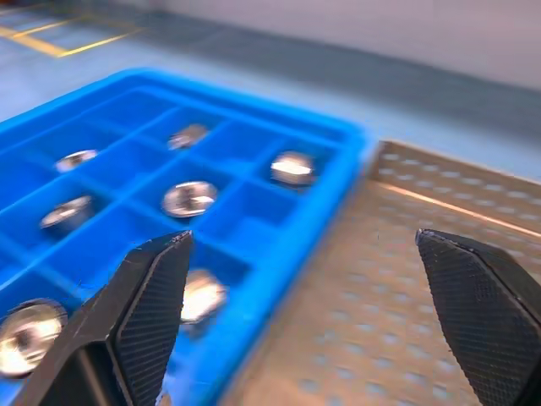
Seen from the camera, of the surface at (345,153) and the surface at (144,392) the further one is the surface at (345,153).
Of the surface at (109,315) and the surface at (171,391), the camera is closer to the surface at (109,315).
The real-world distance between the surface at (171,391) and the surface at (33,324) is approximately 8.8 centimeters.
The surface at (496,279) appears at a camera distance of 7.0 centimeters.
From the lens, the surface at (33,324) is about 15.7 centimeters away.
